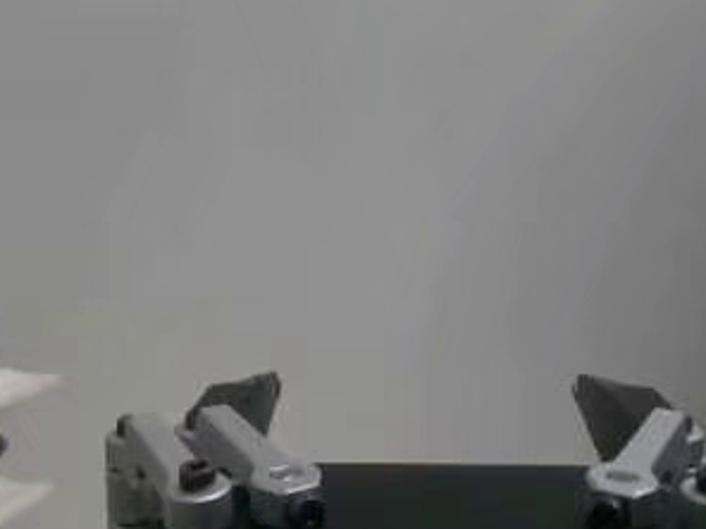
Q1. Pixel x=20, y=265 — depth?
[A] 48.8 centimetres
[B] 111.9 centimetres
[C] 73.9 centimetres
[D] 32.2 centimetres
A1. [C] 73.9 centimetres

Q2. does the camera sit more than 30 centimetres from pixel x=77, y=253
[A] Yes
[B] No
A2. [A] Yes

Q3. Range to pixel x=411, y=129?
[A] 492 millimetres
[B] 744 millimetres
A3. [B] 744 millimetres

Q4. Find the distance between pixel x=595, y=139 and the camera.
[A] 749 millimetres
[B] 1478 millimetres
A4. [A] 749 millimetres

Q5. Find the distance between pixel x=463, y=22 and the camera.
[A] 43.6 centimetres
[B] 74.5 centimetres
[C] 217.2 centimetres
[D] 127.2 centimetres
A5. [B] 74.5 centimetres

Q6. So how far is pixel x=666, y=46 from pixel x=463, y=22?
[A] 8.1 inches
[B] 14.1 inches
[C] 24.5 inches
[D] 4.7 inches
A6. [A] 8.1 inches

